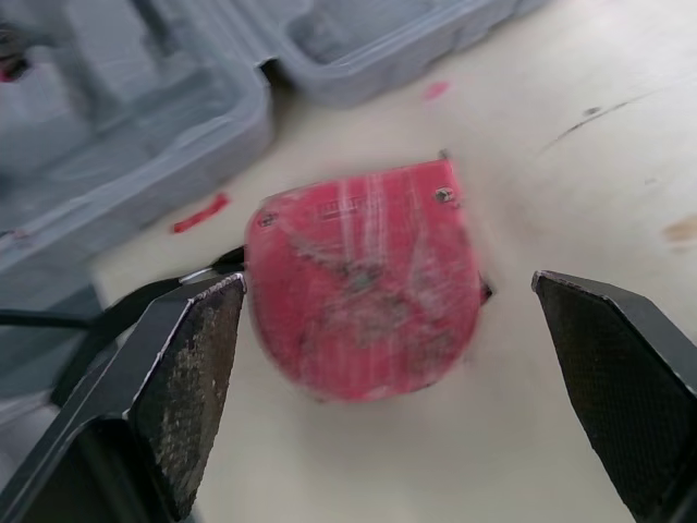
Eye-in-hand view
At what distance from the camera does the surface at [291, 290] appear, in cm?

Approximately 10.0 cm.

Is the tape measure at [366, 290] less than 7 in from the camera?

Yes.

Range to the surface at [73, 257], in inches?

Approximately 4.6 in.

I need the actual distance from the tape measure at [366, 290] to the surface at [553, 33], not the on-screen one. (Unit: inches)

Approximately 4.3 in.

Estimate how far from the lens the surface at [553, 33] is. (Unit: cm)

Approximately 13.7 cm.

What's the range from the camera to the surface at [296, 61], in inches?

Approximately 4.8 in.

